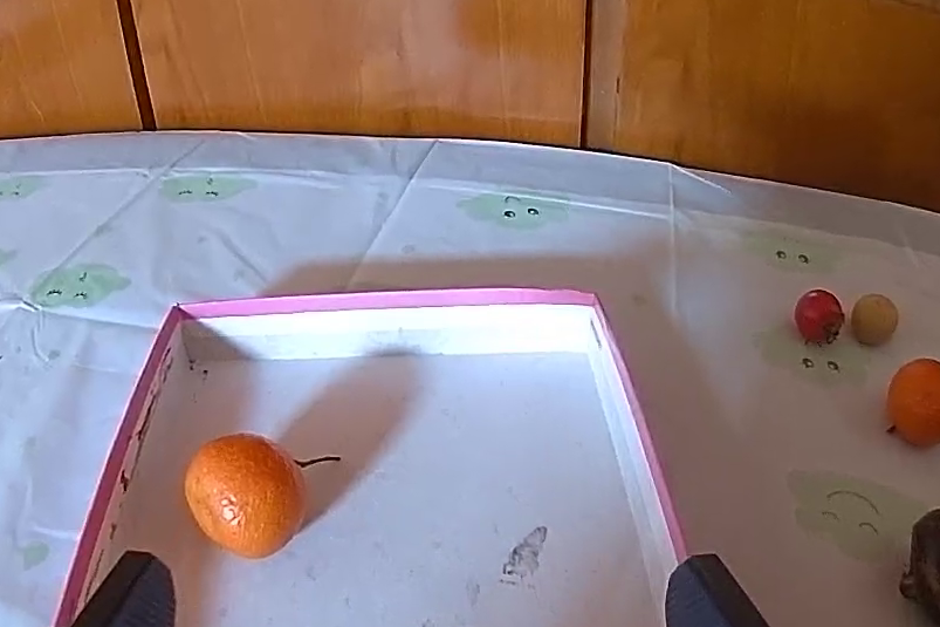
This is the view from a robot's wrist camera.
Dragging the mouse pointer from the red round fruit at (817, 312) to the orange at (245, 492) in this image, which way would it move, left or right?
left
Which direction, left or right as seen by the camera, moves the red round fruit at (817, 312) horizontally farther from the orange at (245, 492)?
right
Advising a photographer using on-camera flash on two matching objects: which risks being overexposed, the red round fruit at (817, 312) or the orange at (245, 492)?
the orange
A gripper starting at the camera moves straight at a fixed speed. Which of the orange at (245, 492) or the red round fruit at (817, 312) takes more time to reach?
the red round fruit
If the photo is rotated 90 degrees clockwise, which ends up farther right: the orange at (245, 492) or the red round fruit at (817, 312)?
the red round fruit
